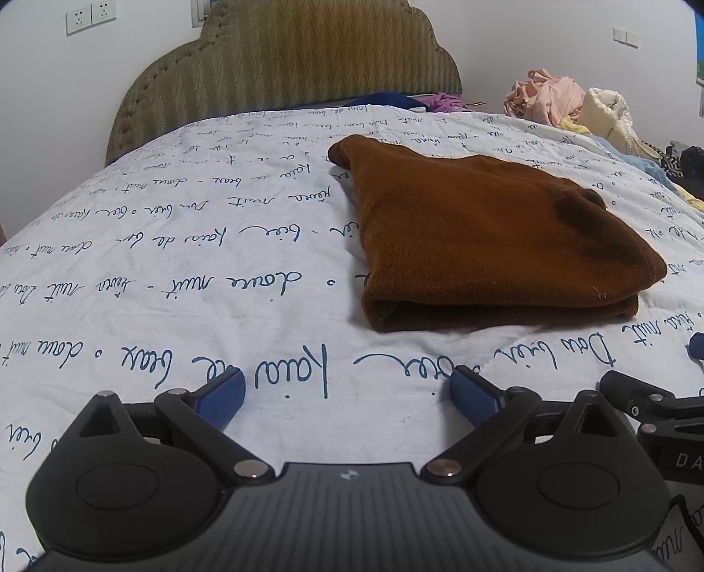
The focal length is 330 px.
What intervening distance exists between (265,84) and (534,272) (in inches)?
47.98

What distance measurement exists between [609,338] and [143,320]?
285mm

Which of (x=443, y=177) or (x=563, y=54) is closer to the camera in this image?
(x=443, y=177)

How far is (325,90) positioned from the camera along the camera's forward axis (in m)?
1.221

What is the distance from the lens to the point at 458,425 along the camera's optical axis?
0.127 m

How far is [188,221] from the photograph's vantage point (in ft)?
0.898

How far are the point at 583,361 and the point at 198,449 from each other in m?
0.185

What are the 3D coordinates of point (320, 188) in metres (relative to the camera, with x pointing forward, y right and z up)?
(0.313, -0.025, 0.101)

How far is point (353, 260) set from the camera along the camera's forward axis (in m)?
0.216

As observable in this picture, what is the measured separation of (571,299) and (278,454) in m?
0.167

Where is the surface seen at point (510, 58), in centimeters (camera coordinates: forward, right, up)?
(154.2, 107.1, 151.7)

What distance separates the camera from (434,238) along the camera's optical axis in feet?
0.571

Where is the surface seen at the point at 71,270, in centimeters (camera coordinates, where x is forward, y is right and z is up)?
(21.2, -23.9, 1.8)

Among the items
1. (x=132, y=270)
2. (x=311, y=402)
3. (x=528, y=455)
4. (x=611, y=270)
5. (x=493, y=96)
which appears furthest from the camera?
(x=493, y=96)

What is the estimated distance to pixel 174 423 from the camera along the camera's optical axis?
0.071m

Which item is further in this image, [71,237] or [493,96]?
[493,96]

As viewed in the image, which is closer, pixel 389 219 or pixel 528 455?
pixel 528 455

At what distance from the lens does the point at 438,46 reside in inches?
61.47

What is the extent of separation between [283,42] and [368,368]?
51.06 inches

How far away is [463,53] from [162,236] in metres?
2.408

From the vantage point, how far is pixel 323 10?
3.233 feet

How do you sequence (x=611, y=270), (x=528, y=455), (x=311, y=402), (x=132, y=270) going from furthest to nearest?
(x=132, y=270), (x=611, y=270), (x=311, y=402), (x=528, y=455)

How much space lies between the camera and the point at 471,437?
0.069 metres
